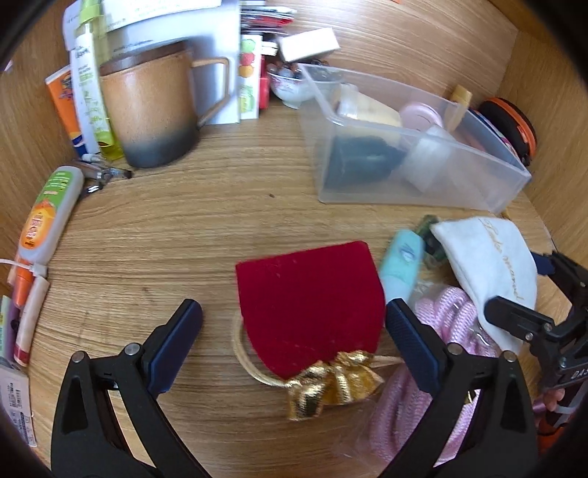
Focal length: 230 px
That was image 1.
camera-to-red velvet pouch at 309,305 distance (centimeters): 11
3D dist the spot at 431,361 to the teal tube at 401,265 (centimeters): 8
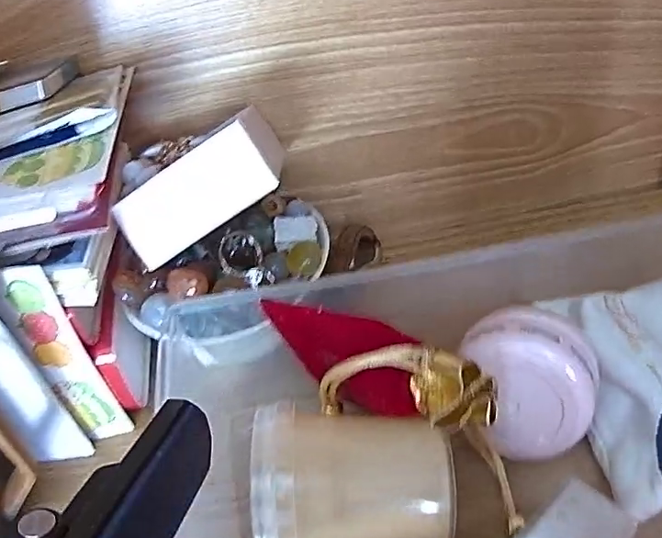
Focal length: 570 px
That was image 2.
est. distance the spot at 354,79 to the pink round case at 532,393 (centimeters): 18
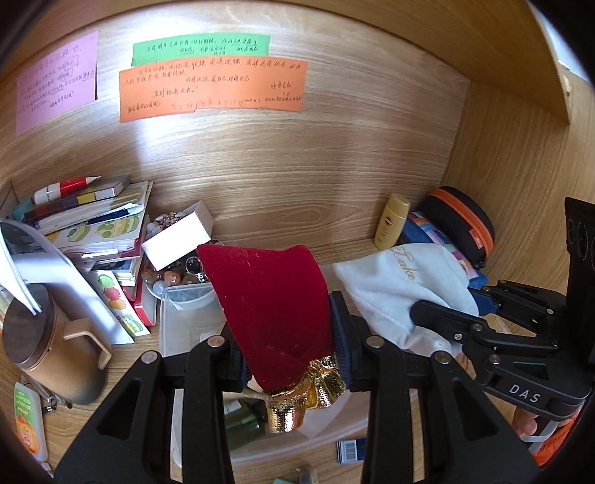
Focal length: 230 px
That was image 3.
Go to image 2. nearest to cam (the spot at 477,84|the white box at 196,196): white box at 196,196
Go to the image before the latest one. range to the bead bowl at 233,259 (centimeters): 26
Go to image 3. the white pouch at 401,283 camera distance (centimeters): 13
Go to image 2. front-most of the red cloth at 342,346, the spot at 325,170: red cloth at 342,346
